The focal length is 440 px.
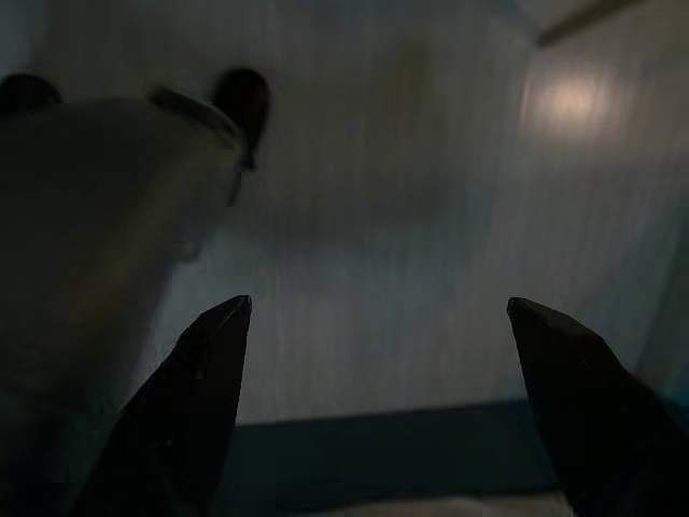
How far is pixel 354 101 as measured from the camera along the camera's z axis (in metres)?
0.574

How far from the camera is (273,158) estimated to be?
0.588 metres

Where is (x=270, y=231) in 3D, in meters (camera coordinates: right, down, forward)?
(-0.104, -0.032, 0.621)

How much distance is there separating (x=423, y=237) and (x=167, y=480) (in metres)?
0.610

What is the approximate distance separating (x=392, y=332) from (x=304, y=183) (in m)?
0.276

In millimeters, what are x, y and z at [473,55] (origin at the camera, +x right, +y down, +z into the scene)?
(168, -258, 566)

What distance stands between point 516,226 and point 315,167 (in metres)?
0.318

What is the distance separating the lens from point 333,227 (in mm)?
632

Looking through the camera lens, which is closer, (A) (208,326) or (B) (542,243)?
(A) (208,326)

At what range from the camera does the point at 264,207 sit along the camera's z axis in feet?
1.996

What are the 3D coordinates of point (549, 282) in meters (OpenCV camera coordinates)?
(0.335, 0.048, 0.709)

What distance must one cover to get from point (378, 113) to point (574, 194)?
12.93 inches

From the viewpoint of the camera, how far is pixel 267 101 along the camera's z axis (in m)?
0.553

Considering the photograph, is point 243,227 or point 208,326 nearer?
point 208,326

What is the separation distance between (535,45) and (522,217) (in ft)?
0.775

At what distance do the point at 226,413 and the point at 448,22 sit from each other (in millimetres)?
589

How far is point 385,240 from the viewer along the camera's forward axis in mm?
648

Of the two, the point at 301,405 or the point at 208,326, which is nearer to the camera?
the point at 208,326

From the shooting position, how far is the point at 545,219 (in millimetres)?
667

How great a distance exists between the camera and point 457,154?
61.1 centimetres

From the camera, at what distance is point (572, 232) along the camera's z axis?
68.2 centimetres
